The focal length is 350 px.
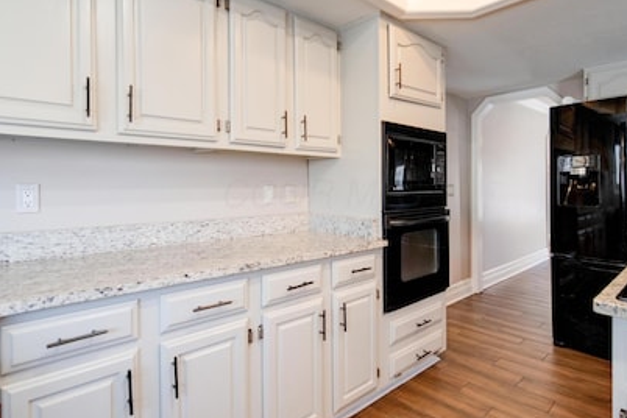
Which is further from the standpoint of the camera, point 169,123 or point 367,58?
point 367,58

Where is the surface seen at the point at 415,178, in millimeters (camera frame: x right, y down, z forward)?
(664, -204, 2241)

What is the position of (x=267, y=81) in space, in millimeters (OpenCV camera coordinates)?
(-243, -699, 1898)

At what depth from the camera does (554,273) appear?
275 centimetres

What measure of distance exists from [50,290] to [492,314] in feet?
11.7

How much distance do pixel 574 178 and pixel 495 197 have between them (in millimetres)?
1890

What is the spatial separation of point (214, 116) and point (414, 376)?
6.76 ft

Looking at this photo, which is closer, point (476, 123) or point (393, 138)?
point (393, 138)

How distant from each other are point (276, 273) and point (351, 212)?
791 millimetres

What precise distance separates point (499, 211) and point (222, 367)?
4.24 m

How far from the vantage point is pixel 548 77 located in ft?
10.6

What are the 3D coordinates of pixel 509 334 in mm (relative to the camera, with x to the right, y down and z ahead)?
(1680, 1056, 3021)

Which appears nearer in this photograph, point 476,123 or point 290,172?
point 290,172

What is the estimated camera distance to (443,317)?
2571mm

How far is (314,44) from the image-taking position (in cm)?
209

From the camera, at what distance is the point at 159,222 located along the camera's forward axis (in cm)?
186

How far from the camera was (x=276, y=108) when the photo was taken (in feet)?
6.37

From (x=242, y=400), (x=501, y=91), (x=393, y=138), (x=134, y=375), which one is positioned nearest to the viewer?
(x=134, y=375)

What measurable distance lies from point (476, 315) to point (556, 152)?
170 cm

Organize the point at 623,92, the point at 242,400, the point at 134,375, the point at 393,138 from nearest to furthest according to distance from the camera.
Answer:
the point at 134,375, the point at 242,400, the point at 393,138, the point at 623,92

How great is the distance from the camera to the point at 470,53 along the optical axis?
2.66 metres

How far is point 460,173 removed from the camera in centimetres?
395

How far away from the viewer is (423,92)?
230 cm
